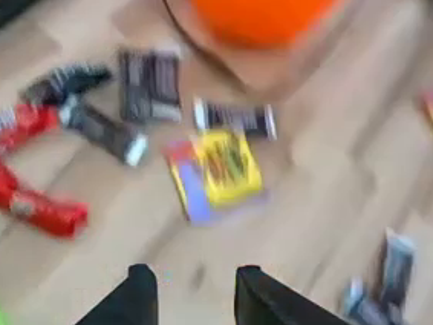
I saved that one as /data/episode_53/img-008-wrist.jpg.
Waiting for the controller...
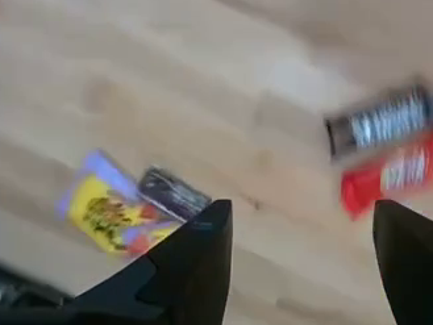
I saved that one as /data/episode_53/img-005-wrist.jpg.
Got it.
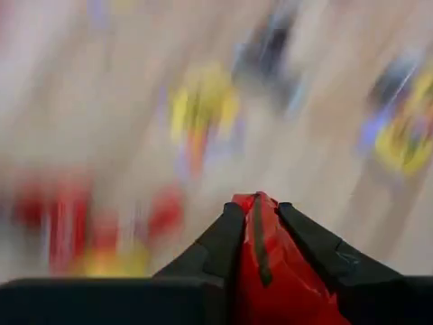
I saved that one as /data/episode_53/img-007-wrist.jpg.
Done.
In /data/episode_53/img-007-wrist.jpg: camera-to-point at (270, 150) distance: 0.32 metres.
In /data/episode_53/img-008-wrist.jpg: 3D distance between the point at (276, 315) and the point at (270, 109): 0.43 metres.
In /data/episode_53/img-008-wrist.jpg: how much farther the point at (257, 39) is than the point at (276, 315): 0.43 metres.
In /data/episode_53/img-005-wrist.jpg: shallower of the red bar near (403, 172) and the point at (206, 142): The red bar near (403, 172).
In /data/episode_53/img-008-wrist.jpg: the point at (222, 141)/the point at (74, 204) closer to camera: The point at (74, 204).
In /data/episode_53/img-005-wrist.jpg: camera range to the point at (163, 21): 0.31 metres.
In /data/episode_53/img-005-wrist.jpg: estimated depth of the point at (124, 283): 0.07 metres.
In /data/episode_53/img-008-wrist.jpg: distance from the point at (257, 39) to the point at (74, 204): 0.25 metres.
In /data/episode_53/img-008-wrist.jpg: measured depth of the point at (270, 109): 0.50 metres.
